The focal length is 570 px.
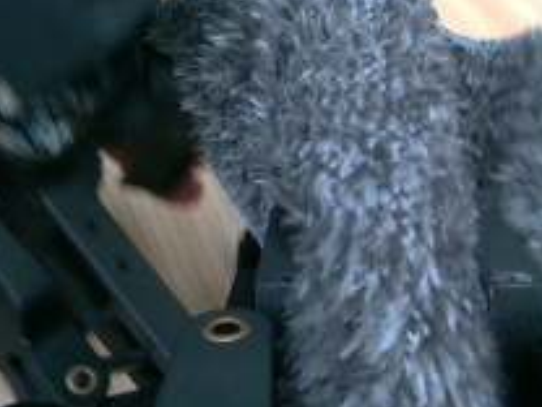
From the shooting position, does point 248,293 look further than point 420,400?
Yes

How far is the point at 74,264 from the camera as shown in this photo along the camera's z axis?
0.385 feet

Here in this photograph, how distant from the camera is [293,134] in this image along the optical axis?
8.4 cm

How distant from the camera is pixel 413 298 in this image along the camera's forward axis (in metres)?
0.070

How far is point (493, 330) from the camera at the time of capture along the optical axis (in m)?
0.073

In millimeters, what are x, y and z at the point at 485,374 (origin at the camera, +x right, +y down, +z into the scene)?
(27, 21, 68)

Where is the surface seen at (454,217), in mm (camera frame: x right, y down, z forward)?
(26, 2, 79)

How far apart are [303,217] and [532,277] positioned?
0.106 feet

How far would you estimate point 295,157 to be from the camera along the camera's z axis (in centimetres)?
8.3

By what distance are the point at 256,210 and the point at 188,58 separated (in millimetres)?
29

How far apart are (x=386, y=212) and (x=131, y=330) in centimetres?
6.3

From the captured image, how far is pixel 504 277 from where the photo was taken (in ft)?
0.241

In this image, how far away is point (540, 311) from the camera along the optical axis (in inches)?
2.84

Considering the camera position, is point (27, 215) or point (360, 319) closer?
point (360, 319)

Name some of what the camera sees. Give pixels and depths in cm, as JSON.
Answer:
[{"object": "grey fuzzy cloth", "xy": [394, 194], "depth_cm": 7.5}]

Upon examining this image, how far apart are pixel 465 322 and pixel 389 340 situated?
0.011m

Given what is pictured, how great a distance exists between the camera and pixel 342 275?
2.89 inches

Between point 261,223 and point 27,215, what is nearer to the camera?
point 261,223
